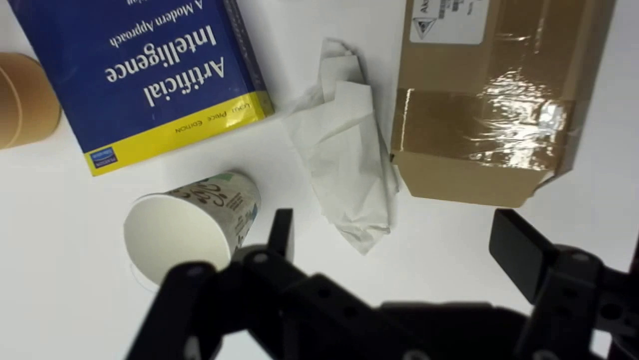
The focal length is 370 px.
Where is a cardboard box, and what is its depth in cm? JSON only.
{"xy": [479, 119], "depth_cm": 27.9}
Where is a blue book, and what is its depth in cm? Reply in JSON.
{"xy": [150, 75], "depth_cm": 31.7}
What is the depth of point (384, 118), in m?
0.342
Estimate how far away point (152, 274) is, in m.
0.293
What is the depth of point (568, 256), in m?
0.117
